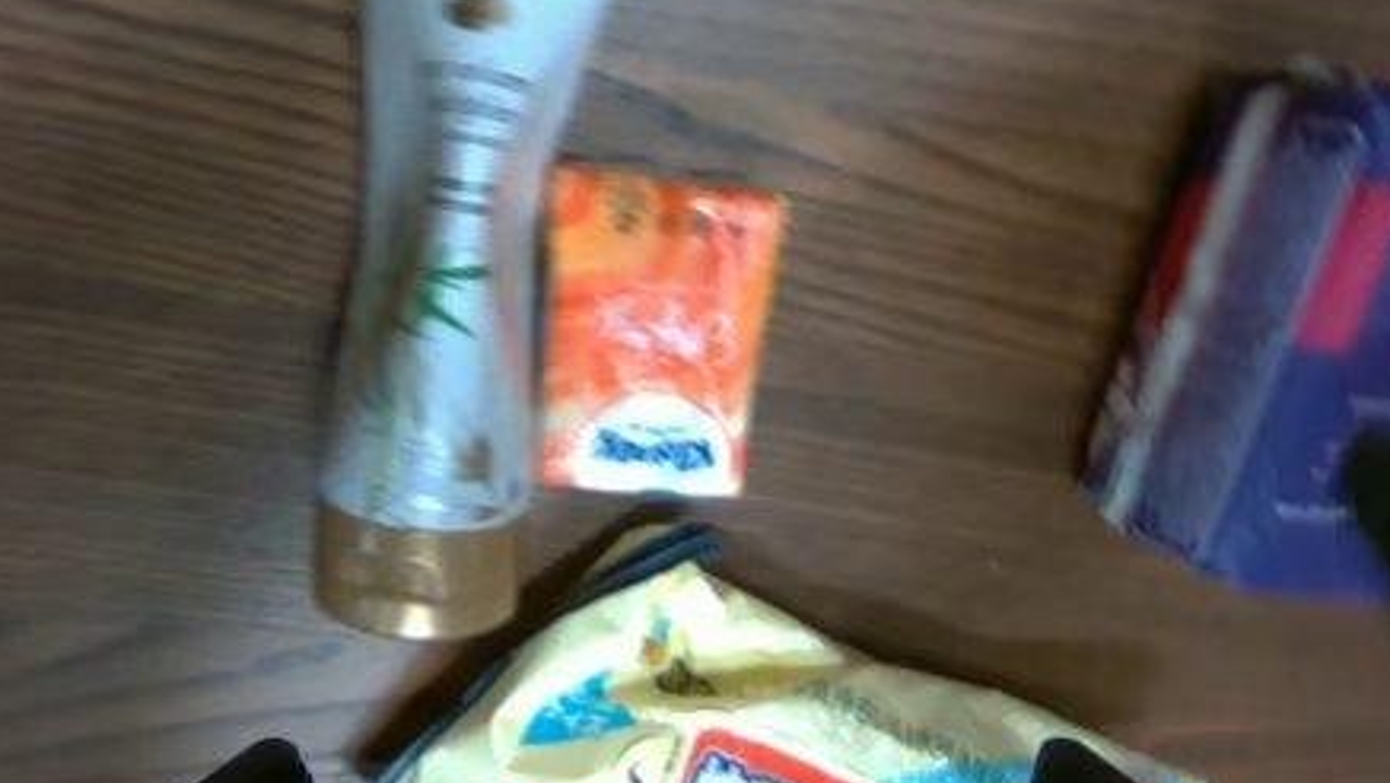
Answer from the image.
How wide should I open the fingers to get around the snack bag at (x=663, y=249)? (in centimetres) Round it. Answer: Approximately 5 centimeters.
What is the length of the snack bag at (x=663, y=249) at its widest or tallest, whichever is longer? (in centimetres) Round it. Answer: Approximately 7 centimeters.
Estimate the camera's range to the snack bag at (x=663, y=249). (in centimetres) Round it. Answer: Approximately 23 centimeters.
